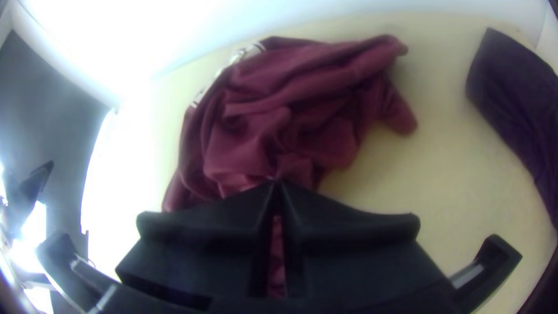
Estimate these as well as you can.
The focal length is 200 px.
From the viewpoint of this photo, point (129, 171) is 36.3 centimeters away.
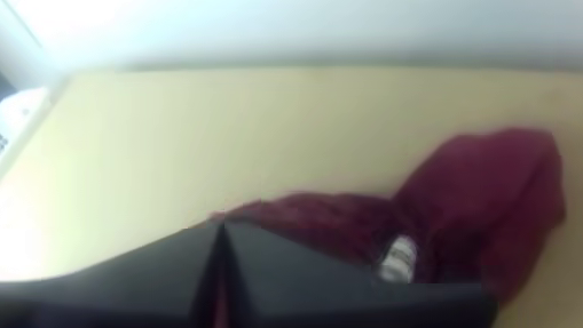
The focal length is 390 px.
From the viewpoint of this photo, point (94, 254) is 45.5 centimeters away.
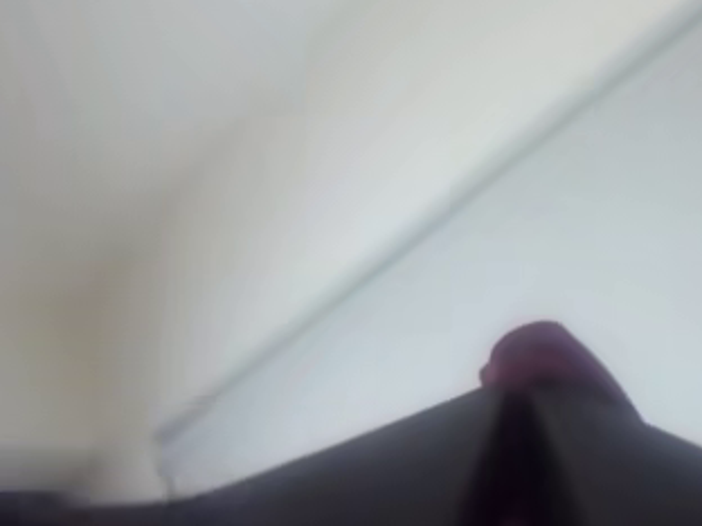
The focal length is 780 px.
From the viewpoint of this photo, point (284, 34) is 115.3 centimeters away.
